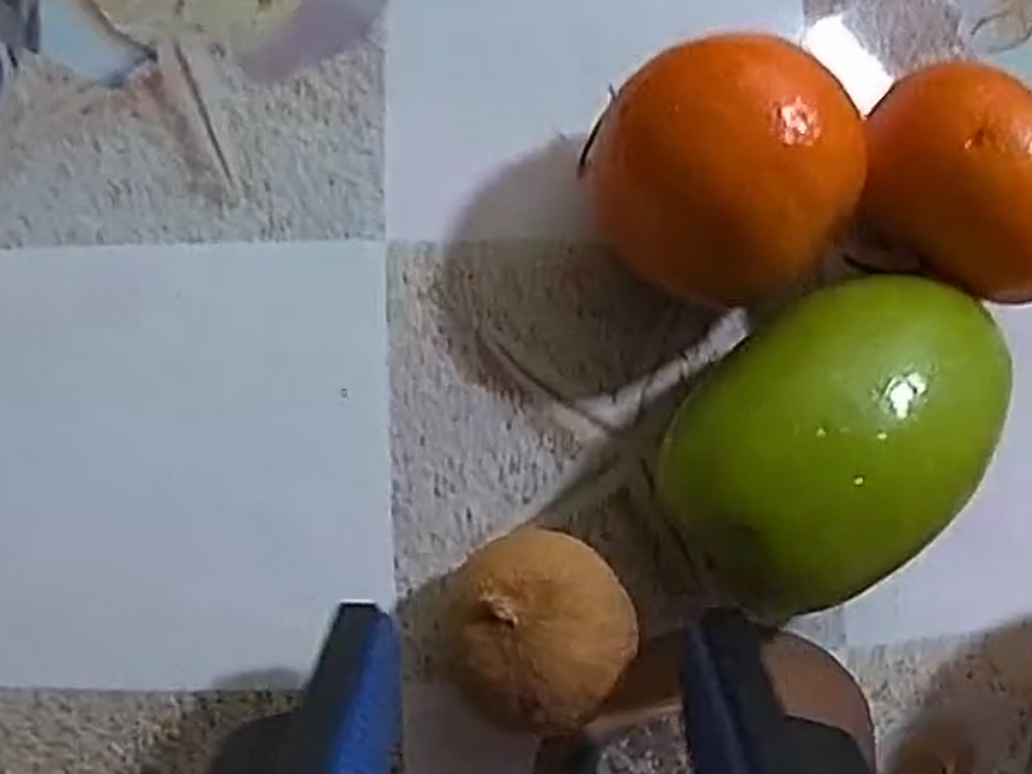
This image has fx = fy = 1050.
- Taking the small brown fruit at x=539, y=629 as reference, does the green fruit at x=834, y=442 lie to the right or left of it in the picture?
- right
- The small brown fruit at x=539, y=629 narrower than 5.8 cm? (yes/no)
- yes
- In this photo, which way must the small brown fruit at x=539, y=629 travel vertically to reach the green fruit at x=834, y=442: up or down?
- up
